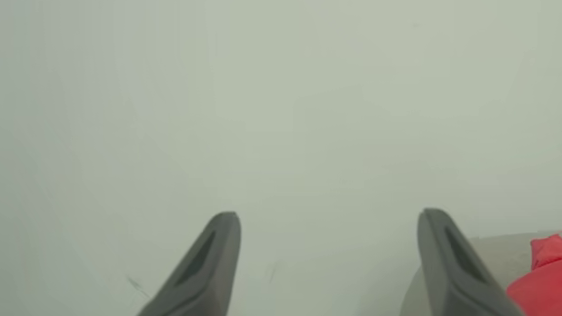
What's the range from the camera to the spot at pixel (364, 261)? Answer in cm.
83.1
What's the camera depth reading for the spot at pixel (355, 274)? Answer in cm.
84.2
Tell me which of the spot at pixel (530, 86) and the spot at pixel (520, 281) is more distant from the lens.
spot at pixel (530, 86)
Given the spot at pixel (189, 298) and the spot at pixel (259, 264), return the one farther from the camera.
spot at pixel (259, 264)
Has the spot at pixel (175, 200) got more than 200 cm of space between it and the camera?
no
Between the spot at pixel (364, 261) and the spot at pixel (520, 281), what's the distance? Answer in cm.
48.5
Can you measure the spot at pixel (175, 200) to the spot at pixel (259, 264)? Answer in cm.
19.8
